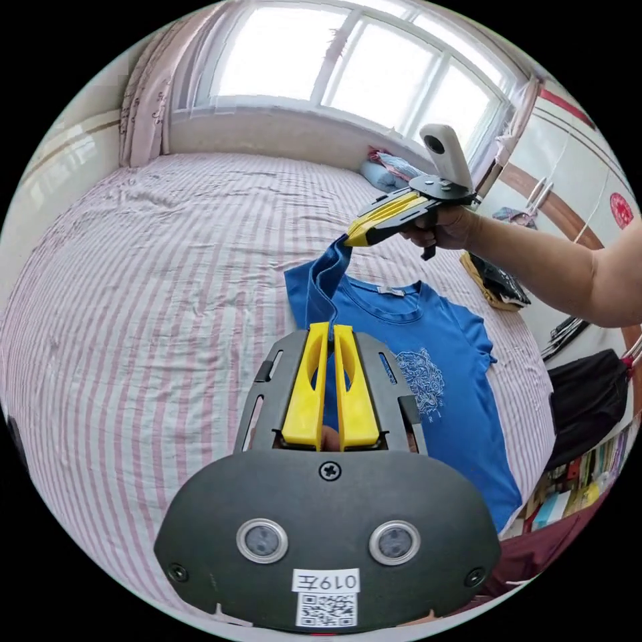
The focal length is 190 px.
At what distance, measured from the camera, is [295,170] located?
106.7 cm

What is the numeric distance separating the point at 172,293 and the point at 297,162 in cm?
158.4

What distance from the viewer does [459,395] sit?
39.4cm

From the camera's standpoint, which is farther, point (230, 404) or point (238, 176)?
point (238, 176)

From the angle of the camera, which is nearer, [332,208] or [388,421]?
[388,421]

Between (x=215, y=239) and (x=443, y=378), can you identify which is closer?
(x=443, y=378)

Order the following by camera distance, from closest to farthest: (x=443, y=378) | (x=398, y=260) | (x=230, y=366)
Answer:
(x=230, y=366), (x=443, y=378), (x=398, y=260)

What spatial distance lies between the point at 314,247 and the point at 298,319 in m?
0.301

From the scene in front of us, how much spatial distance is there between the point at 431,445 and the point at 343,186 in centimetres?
138.4

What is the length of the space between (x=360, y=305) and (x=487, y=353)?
0.512m

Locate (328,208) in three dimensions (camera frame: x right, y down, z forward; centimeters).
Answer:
(2.1, -53.4, 76.5)

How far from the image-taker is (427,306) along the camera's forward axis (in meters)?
0.550

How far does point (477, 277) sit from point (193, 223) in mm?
1349

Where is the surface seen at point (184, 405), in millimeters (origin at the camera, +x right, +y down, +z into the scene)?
(-241, 140, 254)

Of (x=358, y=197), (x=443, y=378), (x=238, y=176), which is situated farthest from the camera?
(x=358, y=197)

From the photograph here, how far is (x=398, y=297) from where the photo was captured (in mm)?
534

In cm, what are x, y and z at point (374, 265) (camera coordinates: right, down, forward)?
(17.3, -20.1, 60.0)

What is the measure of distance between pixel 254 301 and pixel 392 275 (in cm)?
44.6

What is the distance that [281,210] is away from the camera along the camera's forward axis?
0.661 m

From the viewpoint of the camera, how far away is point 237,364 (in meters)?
0.327

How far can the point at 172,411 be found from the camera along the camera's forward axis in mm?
239

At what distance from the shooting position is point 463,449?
307 millimetres

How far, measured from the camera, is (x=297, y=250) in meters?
0.552
